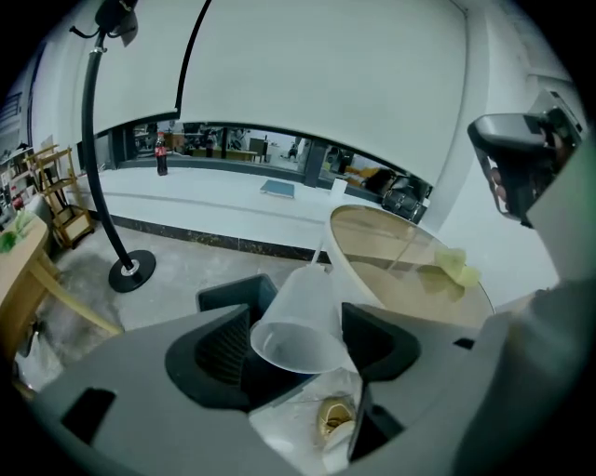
<question>Guess how far the bin @ (234, 290) is from the lens.</question>
<answer>0.330 metres</answer>
<question>Tell me the distance from the viewpoint to point (309, 113).</question>
<answer>0.563 metres</answer>
<question>Find the distance between point (194, 219) and the camera.</question>
<answer>0.669 metres</answer>
<question>How far does the camera sit from point (309, 159)?</question>
<answer>0.743 metres</answer>
